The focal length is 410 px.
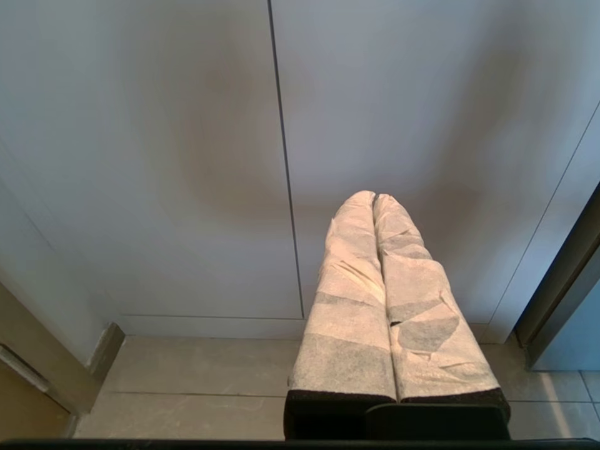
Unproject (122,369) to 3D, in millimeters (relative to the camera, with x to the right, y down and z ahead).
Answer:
(-441, 362, 1063)

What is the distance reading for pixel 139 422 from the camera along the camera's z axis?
96.6 centimetres

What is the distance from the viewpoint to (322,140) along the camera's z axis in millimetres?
632

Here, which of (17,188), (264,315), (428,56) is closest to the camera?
(428,56)

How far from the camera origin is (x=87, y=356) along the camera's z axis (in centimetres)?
99.2

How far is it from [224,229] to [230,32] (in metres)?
0.37

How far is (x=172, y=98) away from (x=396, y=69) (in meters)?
0.32

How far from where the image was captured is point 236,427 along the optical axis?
94.0 cm

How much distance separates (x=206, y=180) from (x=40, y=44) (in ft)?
0.91

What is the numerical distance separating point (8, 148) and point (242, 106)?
0.38 metres

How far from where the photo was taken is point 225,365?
1.05m

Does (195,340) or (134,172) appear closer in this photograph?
(134,172)

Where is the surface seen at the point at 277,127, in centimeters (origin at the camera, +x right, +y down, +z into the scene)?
(-3.2, -14.7, 62.1)

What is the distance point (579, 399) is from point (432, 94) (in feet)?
2.80

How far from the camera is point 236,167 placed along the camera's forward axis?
68.2 centimetres

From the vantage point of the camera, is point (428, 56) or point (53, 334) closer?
point (428, 56)

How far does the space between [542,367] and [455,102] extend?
2.463 feet

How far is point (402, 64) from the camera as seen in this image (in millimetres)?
535

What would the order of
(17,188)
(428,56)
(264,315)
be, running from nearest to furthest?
(428,56)
(17,188)
(264,315)

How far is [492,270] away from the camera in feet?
2.71

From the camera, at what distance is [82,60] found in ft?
1.86

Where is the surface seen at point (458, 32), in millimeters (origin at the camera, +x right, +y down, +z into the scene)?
(199, -242, 499)

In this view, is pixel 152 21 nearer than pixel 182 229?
Yes
